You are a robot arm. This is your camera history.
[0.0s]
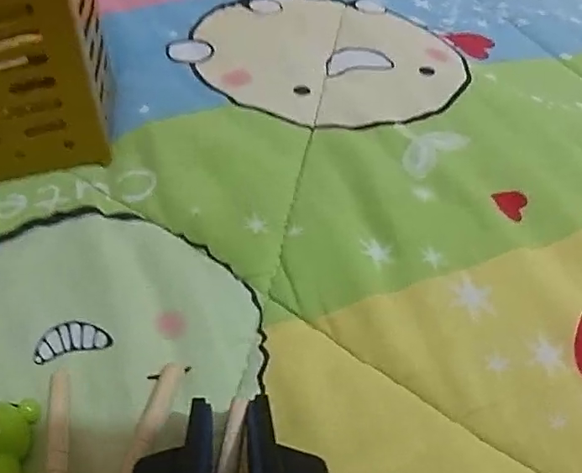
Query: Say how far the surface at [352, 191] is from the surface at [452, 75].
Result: That's roughly 0.104 meters.
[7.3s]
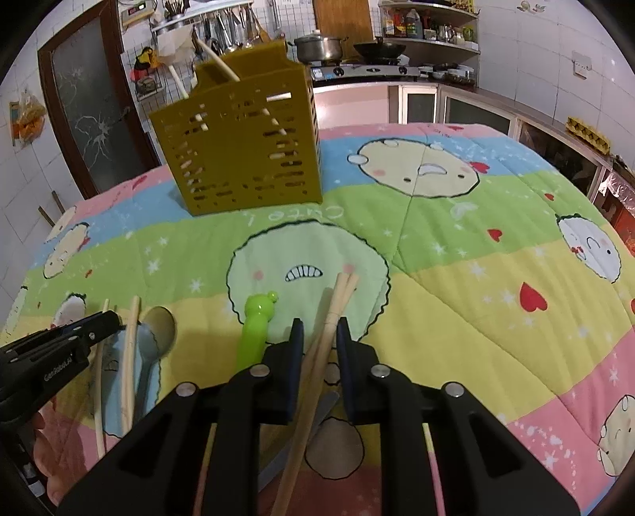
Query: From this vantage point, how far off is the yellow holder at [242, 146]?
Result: 0.195 meters from the camera.
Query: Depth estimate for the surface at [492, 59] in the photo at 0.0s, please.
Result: It's 0.260 meters away.
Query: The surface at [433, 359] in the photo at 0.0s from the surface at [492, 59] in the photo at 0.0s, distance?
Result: Somewhere around 0.190 meters.
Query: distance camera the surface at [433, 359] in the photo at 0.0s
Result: Maybe 0.144 meters.
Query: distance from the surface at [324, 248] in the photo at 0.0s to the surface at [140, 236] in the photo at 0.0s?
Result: Around 0.064 meters, point to point.
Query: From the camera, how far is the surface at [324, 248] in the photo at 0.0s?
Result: Somewhere near 0.173 meters.
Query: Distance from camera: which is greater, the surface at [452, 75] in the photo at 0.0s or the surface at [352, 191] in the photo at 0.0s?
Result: The surface at [452, 75] in the photo at 0.0s lies farther out.
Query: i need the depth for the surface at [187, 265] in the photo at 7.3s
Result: Maybe 0.191 meters.
